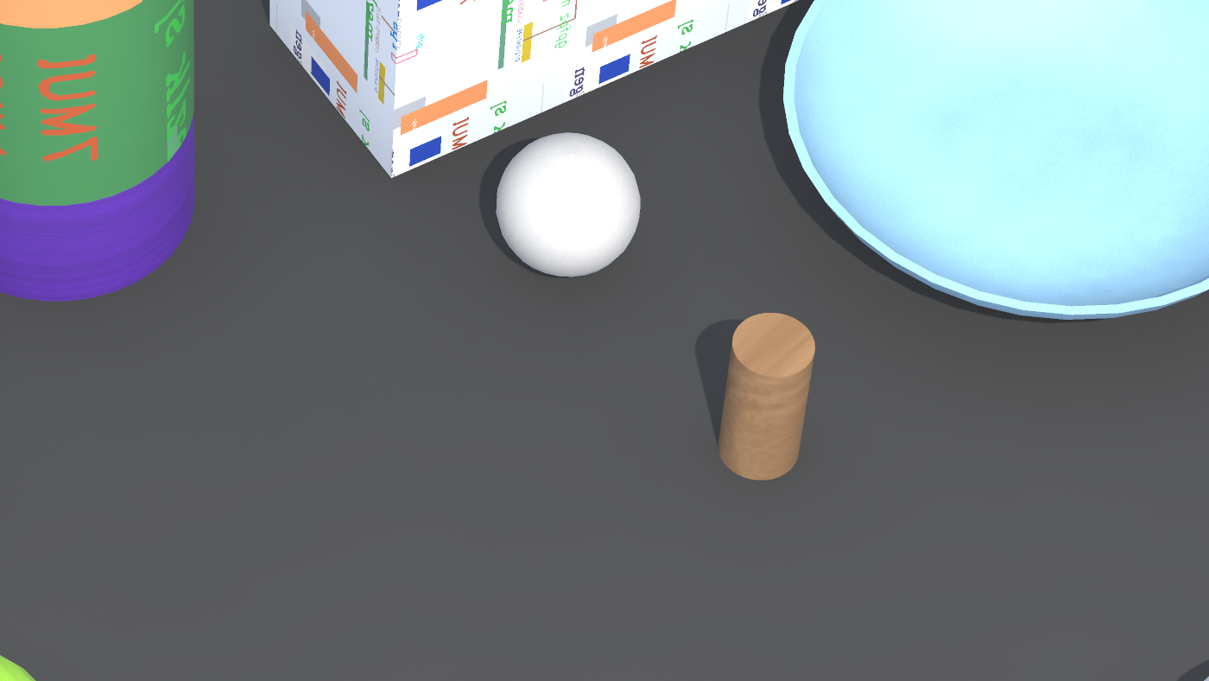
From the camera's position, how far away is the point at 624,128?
4.258 feet

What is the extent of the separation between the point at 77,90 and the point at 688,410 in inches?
7.43

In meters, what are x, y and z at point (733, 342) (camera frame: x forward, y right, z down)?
(1.193, 0.034, 0.001)

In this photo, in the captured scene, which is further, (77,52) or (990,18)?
(990,18)

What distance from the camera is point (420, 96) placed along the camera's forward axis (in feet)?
4.13

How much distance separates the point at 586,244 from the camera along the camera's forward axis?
123.6 centimetres

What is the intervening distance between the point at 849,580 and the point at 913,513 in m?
0.03

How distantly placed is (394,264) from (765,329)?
0.12 m

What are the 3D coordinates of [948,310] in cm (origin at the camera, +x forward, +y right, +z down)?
(126.2, 9.6, -0.8)

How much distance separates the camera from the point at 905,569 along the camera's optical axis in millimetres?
1205

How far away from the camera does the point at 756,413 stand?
3.933 feet

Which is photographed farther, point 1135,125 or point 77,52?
point 1135,125

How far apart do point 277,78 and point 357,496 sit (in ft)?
0.50

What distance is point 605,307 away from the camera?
49.42 inches

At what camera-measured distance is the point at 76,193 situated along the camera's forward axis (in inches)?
47.66

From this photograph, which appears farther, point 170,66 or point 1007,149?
point 1007,149

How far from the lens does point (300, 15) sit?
4.229 feet
